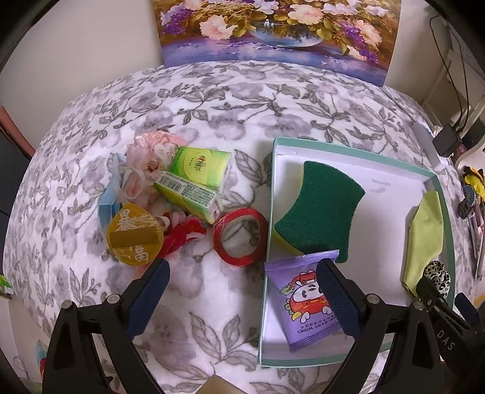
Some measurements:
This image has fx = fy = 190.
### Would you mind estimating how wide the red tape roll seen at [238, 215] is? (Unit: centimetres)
Around 5.1 cm, I'd say.

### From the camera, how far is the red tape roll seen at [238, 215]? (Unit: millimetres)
Depth: 180 mm.

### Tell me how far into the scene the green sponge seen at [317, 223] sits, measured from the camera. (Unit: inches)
Roughly 6.2 in from the viewpoint.

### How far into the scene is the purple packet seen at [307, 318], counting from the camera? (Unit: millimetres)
133 mm.

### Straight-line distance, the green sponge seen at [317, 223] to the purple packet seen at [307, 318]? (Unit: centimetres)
Around 8.5 cm.

